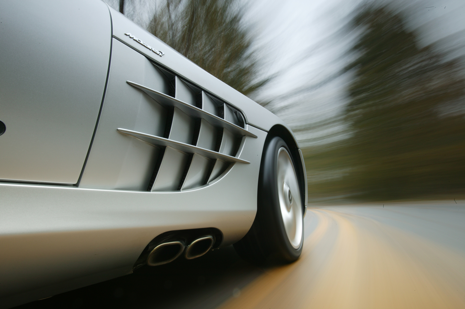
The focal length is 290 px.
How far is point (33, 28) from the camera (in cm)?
74.4
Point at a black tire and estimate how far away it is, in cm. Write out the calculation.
Location: (270, 215)
Edges: (267, 263), (274, 137)
Size in the image = sqrt((274 - 267)^2 + (263 - 137)^2) = 126 px
Physical size: about 62.2 cm
Depth = focal length * physical size / size in the image = 290 * 62.2 / 126 = 143.2 cm
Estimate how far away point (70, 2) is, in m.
0.821
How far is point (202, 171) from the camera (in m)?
1.095
